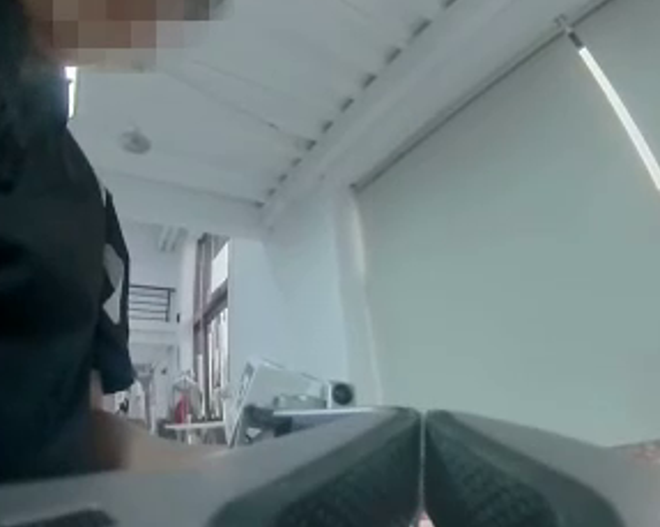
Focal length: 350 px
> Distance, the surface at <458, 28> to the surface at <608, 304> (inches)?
approx 58.7 inches
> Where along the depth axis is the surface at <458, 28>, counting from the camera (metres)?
Roughly 1.455 metres from the viewpoint.
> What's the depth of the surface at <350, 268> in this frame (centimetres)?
That's 230.2 centimetres.
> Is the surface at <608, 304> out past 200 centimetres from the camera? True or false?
false
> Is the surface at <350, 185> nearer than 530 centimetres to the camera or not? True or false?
true
